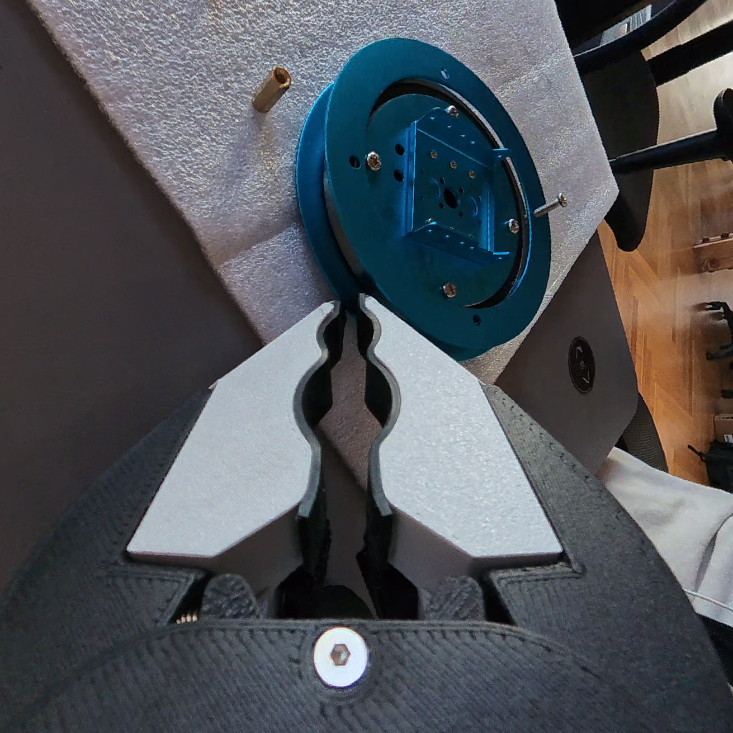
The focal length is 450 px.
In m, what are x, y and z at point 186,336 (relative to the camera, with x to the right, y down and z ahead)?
(-0.051, -0.009, 0.125)

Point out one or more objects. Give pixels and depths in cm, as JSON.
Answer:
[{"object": "brass standoff", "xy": [271, 89], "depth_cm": 13.2}, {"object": "blue disc", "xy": [433, 202], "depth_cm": 15.6}]

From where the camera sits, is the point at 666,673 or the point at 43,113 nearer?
the point at 666,673

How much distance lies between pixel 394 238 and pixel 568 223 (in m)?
0.18

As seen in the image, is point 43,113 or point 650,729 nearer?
point 650,729

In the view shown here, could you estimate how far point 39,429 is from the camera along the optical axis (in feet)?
0.34

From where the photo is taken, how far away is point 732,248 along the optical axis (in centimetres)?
295.4

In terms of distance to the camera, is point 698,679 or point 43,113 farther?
point 43,113

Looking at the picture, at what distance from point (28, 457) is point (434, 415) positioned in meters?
0.09

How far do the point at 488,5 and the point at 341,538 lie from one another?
10.81 inches

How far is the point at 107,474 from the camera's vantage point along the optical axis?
7.7cm

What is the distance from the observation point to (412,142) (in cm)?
15.4

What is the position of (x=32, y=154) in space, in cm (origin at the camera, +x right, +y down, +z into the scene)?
(-8.0, -5.1, 10.3)

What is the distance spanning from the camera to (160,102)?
0.12 metres

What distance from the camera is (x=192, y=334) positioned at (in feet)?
0.41

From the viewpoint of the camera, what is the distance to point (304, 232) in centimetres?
15.1

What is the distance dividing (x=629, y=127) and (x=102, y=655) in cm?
133.2

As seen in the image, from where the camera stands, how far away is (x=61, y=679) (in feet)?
0.17
